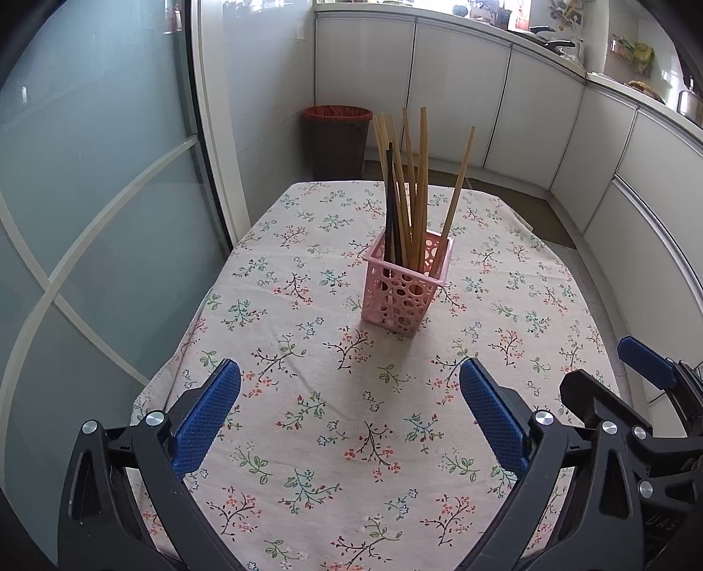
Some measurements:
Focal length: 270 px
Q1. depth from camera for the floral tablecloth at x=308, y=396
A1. I'd say 25.9 cm.

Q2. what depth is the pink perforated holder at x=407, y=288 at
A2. That's 25.3 cm.

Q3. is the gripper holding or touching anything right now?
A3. no, its jaws are open and don't seem to be holding anything.

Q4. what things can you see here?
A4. pink holder, chopsticks, floral tablecloth, trash bin, white cabinets, glass door

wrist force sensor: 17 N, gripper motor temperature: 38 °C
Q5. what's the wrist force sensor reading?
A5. 17 N

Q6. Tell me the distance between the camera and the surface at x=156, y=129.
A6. I'd say 20.2 cm.

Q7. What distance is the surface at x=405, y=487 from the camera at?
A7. It's 19.9 cm away.

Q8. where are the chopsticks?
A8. they're standing in the pink holder on the table.

